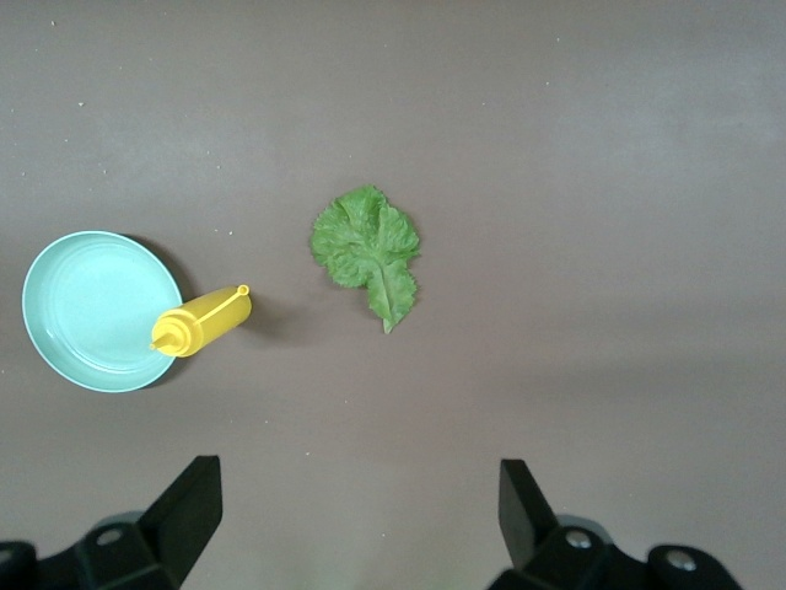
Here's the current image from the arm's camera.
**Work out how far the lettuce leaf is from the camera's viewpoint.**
548 mm

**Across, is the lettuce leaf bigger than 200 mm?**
No

